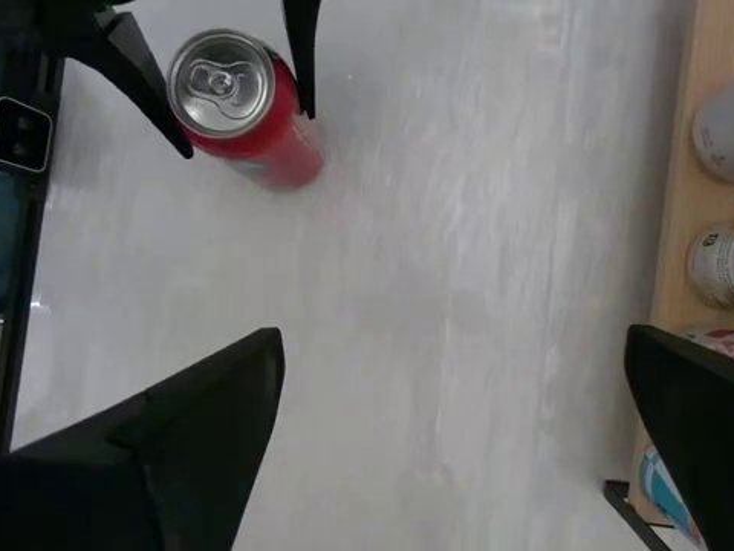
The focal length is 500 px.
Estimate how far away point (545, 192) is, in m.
0.36
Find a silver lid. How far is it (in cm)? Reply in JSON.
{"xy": [220, 71], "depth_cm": 24.0}
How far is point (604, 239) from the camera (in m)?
0.36
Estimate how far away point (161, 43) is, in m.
0.37
